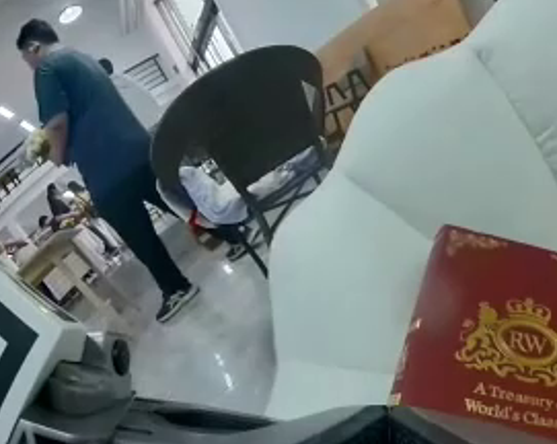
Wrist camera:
Query: Calculate the distance from the point at (x=136, y=301) to the point at (x=262, y=15). Report lengths in inches.
Result: 128.5 in
Query: I'd like the distance from the camera to the point at (x=231, y=120). Report lengths in inches.
Result: 28.3 in
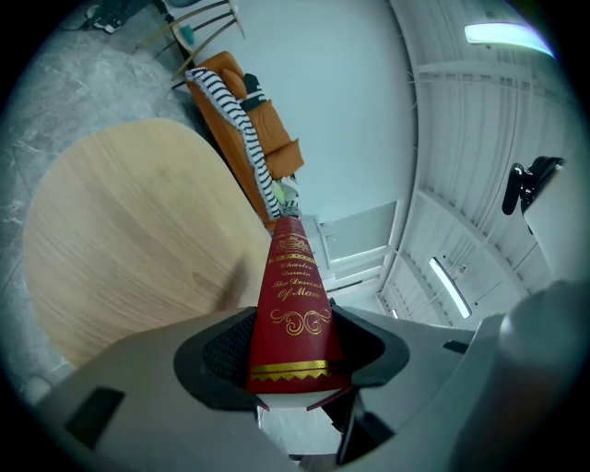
Query: Calculate the distance from the point at (x=376, y=267) to the point at (x=416, y=241). Report lengths in inches.
Result: 63.1 in
Query: I'd like the distance from the camera to the point at (x=398, y=283). Report lengths in inches.
Result: 145.0 in
